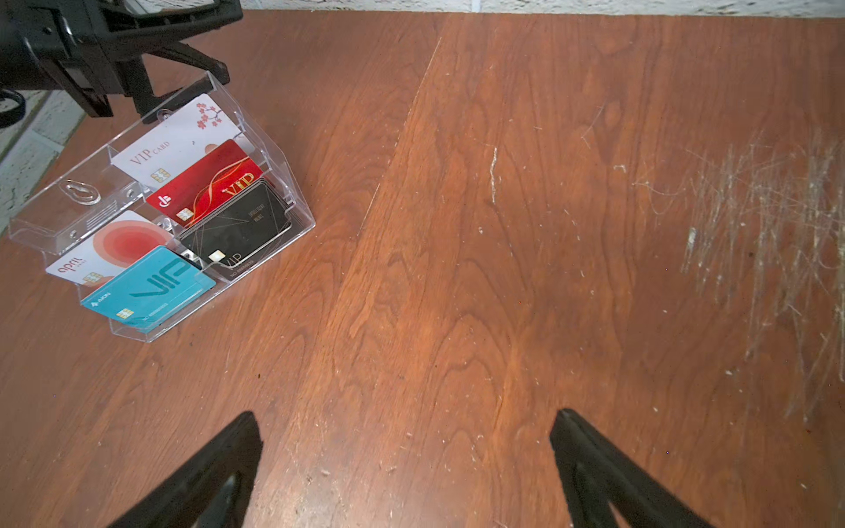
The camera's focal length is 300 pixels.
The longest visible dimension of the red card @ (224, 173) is 8.0 cm.
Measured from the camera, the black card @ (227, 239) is 26.4 cm away.
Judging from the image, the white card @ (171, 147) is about 8.5 cm long.
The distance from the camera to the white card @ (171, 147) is 23.0 cm.
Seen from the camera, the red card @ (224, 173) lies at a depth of 24.3 cm.
